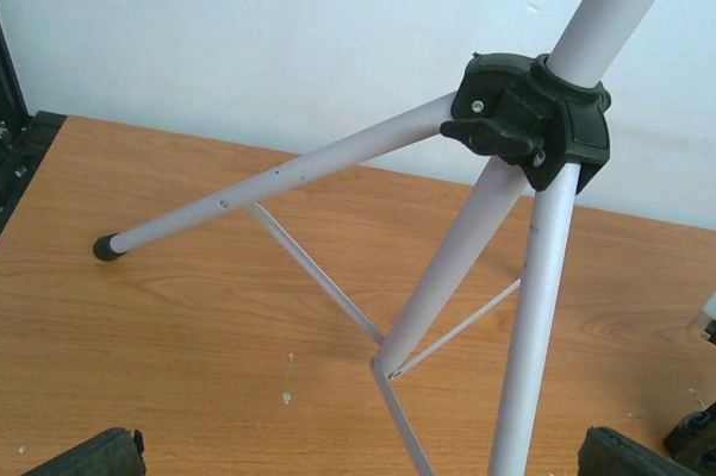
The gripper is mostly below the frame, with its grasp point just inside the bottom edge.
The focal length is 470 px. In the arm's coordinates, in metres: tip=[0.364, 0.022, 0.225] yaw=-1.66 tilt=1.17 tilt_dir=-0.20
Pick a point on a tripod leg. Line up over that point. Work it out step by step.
Tripod leg: pixel (417, 124)
Going straight down, the gripper lands: below the picture
Error right in the picture: about 0.024 m
Error up in the picture: about 0.136 m
Picture right, in the arm's axes = (cos(yaw), sin(yaw)) = (cos(-1.66), sin(-1.66)) = (-0.089, -0.996)
Picture up, in the arm's axes = (-sin(yaw), cos(yaw)) = (0.996, -0.089)
Move = error right * picture right + error up * picture up = 0.024 * (-0.089, -0.996) + 0.136 * (0.996, -0.089) = (0.133, -0.036) m
Goal = tip + move = (0.364, 0.022) + (0.133, -0.036) = (0.497, -0.014) m
Distance to move = sqrt(0.133^2 + (-0.036)^2) = 0.138 m
Already lined up (within 0.02 m)? 0.138 >= 0.02, so no
